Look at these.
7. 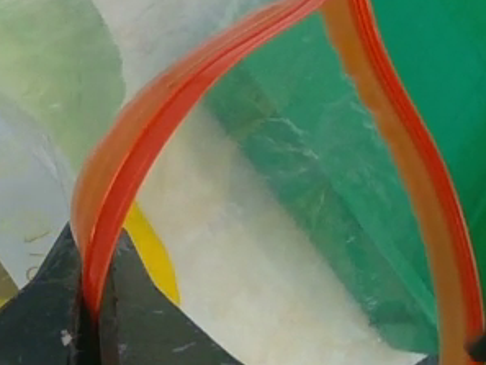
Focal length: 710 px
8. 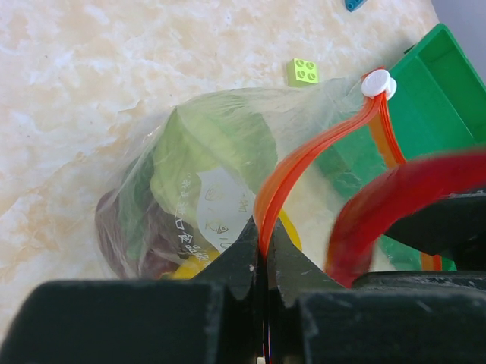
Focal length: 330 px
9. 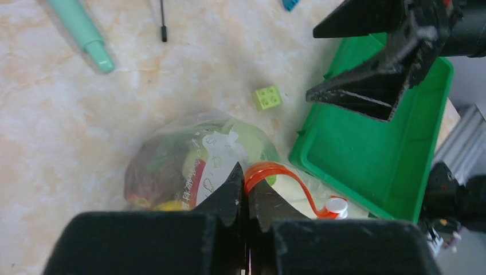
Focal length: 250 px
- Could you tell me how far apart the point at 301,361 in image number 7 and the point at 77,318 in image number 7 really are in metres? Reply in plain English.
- That's roughly 0.355 m.
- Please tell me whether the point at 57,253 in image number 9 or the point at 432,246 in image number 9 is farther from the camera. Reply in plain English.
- The point at 432,246 in image number 9, by depth.
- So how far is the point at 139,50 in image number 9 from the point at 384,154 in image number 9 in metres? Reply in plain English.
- About 0.475 m, straight-line.
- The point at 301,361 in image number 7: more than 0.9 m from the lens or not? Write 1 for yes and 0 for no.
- 0
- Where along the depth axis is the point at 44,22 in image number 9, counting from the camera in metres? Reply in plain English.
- Maybe 0.319 m.
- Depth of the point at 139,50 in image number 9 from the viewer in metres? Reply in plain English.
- Close to 0.355 m.
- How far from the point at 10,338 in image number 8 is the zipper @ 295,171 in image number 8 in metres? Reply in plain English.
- About 0.095 m, straight-line.
